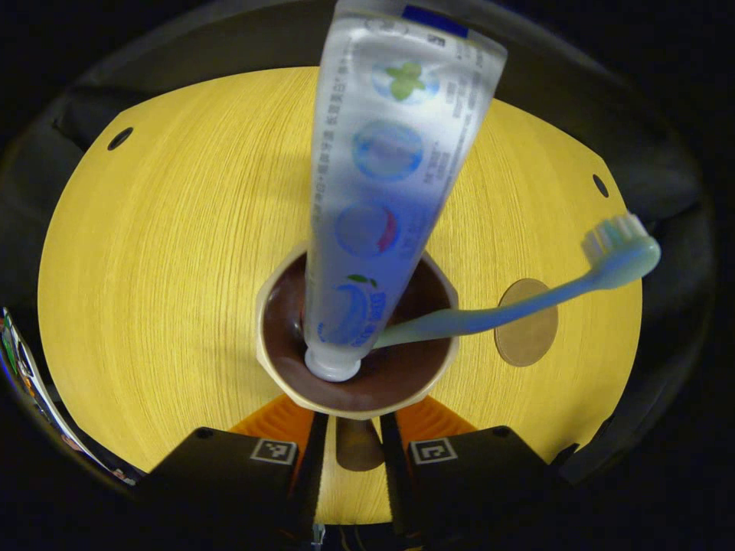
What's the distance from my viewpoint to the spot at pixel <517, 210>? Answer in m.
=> 0.258 m
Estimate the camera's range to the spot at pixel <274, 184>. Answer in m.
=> 0.214 m
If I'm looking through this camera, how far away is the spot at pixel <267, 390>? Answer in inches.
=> 7.2 in
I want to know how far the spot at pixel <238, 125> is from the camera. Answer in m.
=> 0.218 m
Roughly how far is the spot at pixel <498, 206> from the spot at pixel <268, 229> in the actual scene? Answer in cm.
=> 25.6 cm
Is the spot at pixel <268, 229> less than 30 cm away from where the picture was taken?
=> Yes
